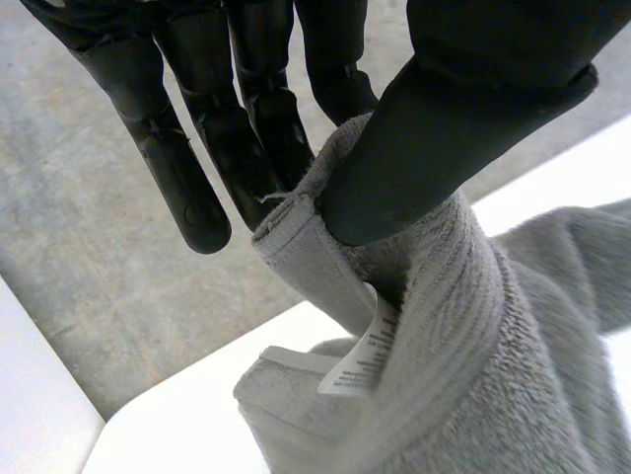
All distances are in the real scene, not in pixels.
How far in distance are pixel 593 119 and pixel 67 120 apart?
2.905 ft

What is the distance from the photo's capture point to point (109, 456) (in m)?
0.451

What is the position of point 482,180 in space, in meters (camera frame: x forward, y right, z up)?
(0.680, 0.293, 0.106)

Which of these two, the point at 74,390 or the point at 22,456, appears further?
the point at 74,390

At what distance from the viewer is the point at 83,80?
50.9 cm

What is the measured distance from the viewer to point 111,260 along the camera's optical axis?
545mm

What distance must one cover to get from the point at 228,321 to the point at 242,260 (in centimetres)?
9.8

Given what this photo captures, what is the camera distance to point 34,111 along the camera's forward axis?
1.638 feet

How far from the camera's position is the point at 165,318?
573 mm

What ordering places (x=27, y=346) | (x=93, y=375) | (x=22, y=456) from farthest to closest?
(x=93, y=375) → (x=27, y=346) → (x=22, y=456)

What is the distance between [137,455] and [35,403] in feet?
0.438

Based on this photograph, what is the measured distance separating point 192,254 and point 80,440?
0.888ft

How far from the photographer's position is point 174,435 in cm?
43.4

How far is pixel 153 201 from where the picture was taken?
54.9cm

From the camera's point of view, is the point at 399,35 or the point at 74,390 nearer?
the point at 74,390

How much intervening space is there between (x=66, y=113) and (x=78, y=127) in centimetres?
2.3

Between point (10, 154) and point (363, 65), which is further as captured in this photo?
point (363, 65)

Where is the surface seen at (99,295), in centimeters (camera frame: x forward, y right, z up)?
(54.7, -30.9, -7.9)

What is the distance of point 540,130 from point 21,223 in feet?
2.764

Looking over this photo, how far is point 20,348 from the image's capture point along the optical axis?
0.464 m

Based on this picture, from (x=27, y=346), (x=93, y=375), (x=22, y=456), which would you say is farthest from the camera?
(x=93, y=375)

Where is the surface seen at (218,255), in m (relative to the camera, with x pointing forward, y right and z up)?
(0.581, -0.147, -0.022)

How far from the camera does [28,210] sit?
1.679ft
